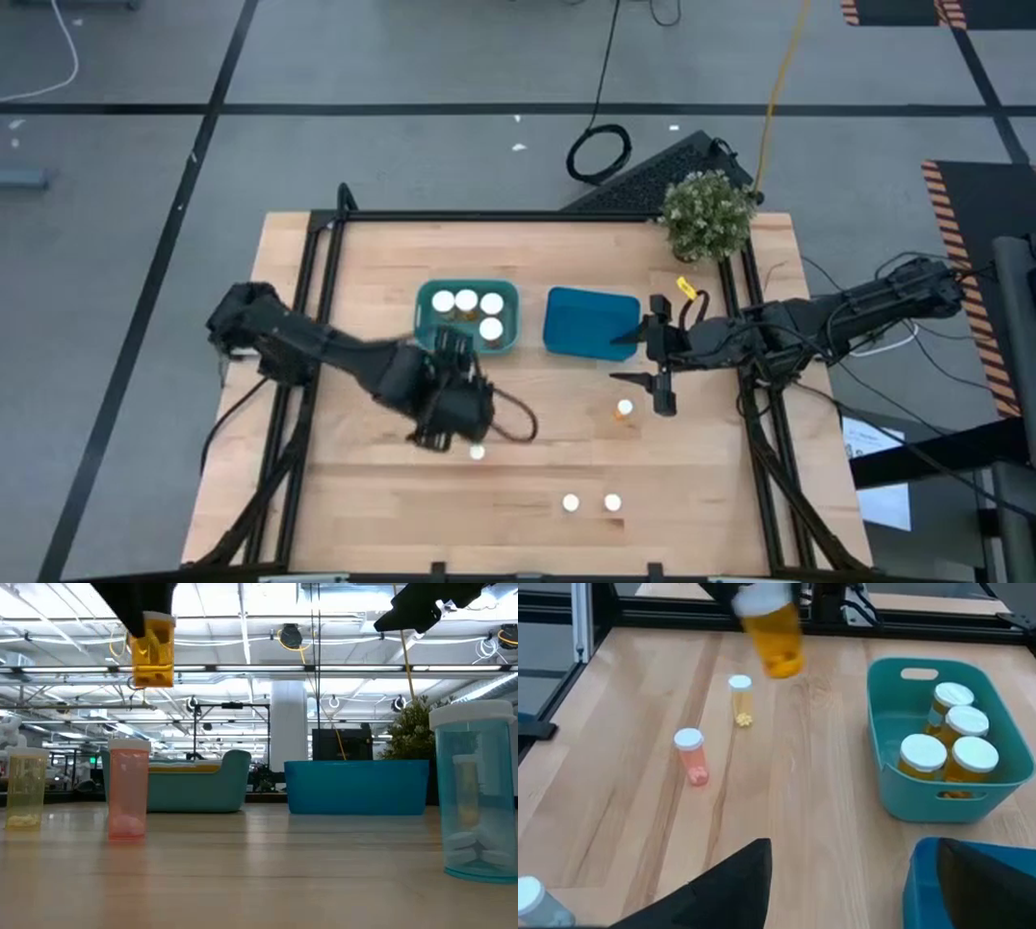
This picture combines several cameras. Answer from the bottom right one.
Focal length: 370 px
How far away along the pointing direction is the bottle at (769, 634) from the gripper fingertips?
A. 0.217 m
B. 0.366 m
A

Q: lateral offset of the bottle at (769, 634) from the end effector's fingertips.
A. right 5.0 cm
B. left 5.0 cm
B

